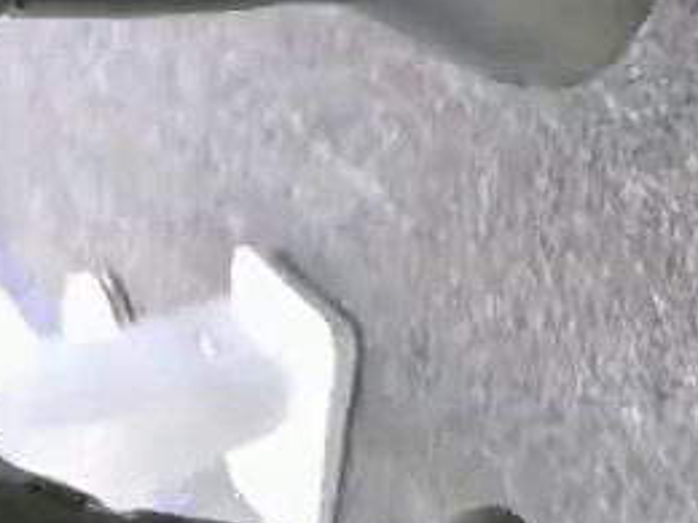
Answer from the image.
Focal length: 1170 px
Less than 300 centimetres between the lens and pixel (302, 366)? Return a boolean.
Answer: True
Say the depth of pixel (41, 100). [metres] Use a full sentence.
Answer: Measured from the camera, pixel (41, 100) is 2.392 metres away.
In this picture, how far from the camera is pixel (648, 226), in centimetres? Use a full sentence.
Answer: From where the picture was taken, pixel (648, 226) is about 94.6 centimetres away.
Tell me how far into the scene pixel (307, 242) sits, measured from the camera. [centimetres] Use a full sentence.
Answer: Measured from the camera, pixel (307, 242) is 148.7 centimetres away.
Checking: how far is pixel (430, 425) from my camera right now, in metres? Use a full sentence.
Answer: The estimated depth of pixel (430, 425) from the camera is 1.258 metres.
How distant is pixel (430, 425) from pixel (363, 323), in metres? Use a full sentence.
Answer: The straight-line distance between pixel (363, 323) and pixel (430, 425) is 0.169 metres.
